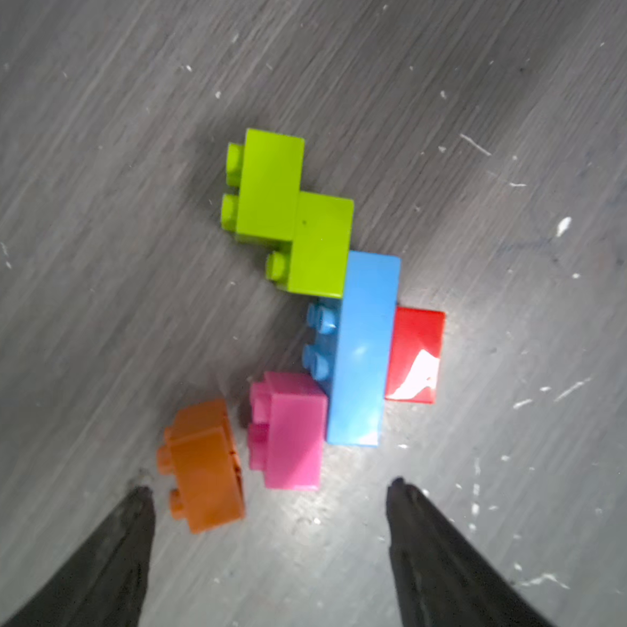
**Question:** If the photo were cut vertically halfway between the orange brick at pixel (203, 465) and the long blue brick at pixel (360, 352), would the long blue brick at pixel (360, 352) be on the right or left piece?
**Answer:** right

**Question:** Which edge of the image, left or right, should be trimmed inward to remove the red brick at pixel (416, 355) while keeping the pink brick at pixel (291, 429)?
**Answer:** right

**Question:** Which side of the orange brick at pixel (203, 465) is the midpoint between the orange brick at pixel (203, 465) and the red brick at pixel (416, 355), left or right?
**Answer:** right

